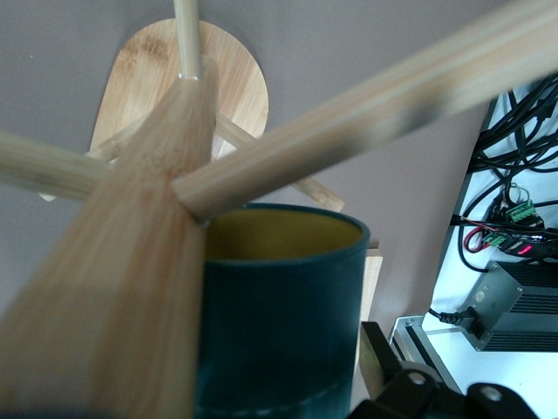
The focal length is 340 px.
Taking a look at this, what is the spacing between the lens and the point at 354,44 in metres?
0.286

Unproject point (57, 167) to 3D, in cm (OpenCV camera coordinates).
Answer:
(-6.4, -1.3, 9.5)

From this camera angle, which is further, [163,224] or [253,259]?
[253,259]

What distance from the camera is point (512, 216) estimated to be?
40.2cm

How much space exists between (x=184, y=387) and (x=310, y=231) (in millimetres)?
91

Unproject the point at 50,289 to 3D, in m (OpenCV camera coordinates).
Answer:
(-0.043, 0.014, 0.062)

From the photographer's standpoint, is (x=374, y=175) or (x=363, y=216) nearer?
(x=374, y=175)

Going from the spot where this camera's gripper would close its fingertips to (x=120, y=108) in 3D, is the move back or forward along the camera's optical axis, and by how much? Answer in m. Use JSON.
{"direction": "forward", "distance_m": 0.109}

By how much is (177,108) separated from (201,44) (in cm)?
17.0

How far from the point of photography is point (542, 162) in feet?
1.241

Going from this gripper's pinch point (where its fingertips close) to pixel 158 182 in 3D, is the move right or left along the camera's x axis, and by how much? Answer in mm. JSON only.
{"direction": "left", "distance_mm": 21}

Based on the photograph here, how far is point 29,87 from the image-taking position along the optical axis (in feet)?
0.871

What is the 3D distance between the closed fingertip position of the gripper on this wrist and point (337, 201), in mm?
79

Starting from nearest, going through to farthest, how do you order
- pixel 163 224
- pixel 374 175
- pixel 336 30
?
pixel 163 224, pixel 336 30, pixel 374 175

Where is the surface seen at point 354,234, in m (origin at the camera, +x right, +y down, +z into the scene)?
(0.030, 0.009, 0.138)

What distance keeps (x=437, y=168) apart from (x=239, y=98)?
0.726 feet

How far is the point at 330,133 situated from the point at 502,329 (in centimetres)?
50.4

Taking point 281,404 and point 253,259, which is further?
point 253,259

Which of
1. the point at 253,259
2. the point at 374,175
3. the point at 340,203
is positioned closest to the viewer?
the point at 253,259

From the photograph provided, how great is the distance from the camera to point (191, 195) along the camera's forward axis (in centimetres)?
8.2

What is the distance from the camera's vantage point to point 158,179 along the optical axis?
86 millimetres

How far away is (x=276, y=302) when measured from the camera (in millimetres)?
97

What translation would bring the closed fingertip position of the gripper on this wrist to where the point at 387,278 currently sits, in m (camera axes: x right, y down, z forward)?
(0.144, 0.021, 0.263)

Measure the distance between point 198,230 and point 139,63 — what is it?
0.229 metres

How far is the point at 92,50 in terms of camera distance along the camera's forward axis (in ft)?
0.850

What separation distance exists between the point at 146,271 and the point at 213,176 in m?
0.026

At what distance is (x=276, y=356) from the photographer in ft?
0.335
